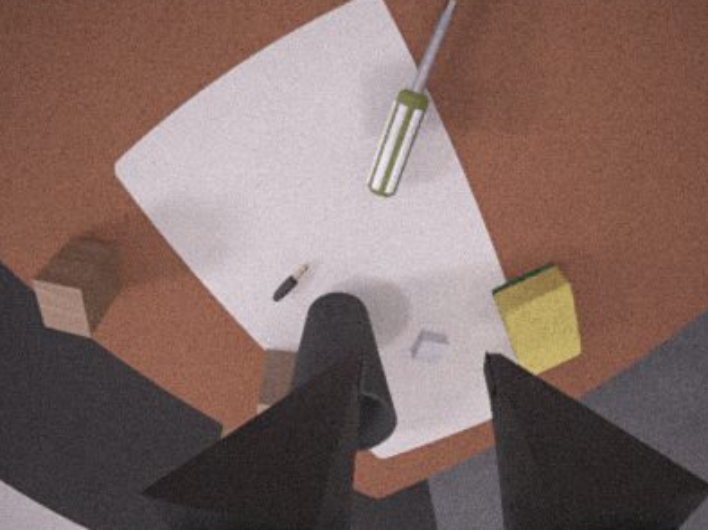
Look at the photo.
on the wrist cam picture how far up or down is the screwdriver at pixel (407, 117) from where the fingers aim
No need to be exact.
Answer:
up: 2 inches
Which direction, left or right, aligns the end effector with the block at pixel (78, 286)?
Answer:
left
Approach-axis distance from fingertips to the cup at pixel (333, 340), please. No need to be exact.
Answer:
5 inches
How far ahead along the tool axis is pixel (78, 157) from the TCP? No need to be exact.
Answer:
6 inches
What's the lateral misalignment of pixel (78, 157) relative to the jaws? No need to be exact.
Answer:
left: 10 inches
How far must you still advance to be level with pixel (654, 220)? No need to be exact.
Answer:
9 inches
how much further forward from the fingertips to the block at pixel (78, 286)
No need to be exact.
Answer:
4 inches
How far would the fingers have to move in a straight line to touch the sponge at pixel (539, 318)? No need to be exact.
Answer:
10 inches
